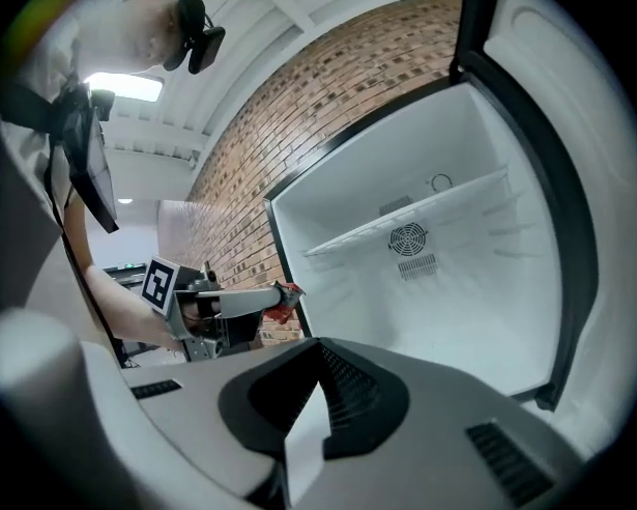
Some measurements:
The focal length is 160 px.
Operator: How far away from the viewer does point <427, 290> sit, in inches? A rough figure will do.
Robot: 13 in.
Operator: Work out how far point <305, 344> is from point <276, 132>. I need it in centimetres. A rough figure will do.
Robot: 100 cm.
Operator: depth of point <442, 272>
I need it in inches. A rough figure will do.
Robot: 12 in.
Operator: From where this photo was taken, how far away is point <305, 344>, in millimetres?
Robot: 95 mm.
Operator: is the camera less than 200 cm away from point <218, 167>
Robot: Yes.
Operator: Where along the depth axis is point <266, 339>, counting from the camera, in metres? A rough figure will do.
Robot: 0.93 m.
